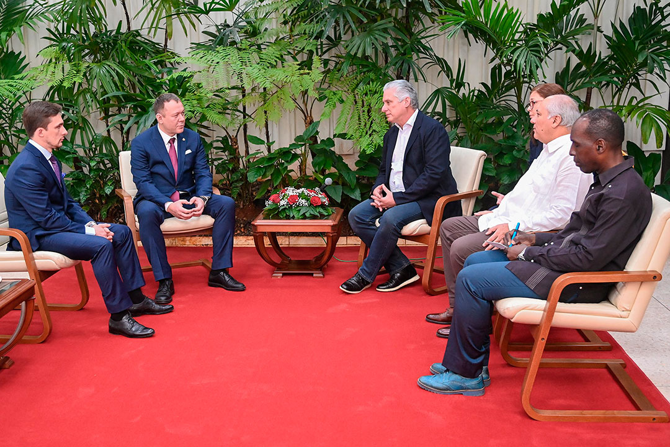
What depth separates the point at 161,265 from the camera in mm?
4156

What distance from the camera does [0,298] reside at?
9.84 feet

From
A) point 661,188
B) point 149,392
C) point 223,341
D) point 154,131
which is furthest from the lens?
point 661,188

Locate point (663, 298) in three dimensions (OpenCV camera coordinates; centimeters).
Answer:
(214, 49, 399)

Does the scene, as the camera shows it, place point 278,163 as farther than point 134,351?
Yes

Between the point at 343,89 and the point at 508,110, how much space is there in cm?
140

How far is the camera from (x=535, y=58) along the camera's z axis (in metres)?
4.55

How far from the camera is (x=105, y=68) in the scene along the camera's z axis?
16.5ft

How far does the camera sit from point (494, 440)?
245cm

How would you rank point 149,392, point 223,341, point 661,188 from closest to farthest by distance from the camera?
point 149,392 → point 223,341 → point 661,188

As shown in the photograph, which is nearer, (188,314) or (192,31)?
(188,314)

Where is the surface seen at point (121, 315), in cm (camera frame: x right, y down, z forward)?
(-124, 53, 354)

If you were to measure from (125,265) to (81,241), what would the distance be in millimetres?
307

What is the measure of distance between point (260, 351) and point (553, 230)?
1690 millimetres

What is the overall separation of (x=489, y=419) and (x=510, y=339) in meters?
0.84

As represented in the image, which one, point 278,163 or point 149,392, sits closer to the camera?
point 149,392

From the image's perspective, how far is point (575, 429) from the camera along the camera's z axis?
8.26 feet

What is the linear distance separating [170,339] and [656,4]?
455cm

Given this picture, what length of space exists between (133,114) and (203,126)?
0.66 metres

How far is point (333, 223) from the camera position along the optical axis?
441 cm

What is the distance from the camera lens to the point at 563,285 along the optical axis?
98.2 inches

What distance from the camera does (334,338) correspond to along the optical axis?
11.4 ft

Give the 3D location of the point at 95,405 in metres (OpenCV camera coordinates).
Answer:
(-1.09, 0.82, 2.78)
